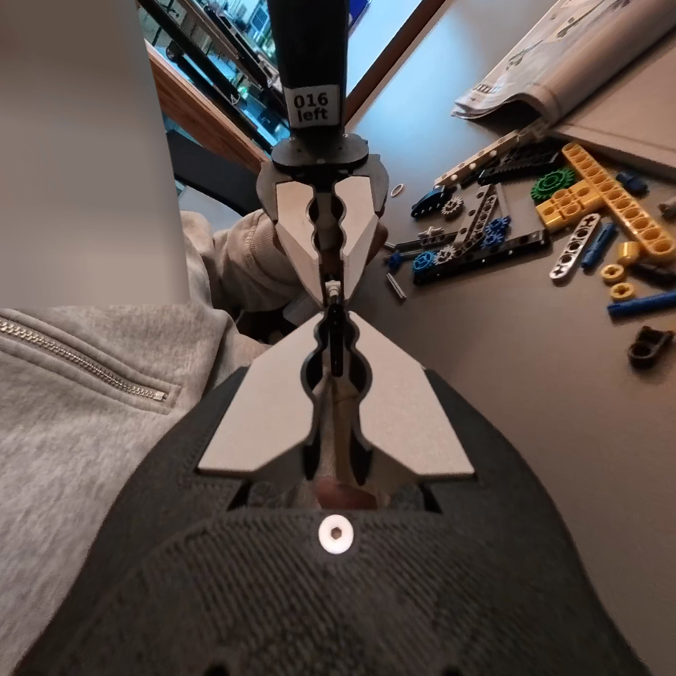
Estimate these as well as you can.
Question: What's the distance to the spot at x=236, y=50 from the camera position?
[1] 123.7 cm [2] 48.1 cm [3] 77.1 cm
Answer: 1

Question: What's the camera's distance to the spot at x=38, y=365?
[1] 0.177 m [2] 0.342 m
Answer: 1

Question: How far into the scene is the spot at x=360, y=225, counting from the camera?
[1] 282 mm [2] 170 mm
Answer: 2

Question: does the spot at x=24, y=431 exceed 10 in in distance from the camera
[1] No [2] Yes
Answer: 1

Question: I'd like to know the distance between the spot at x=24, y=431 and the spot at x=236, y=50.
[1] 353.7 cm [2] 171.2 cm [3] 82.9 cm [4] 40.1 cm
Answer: 2

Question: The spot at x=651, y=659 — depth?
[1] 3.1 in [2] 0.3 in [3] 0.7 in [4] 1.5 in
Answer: 1

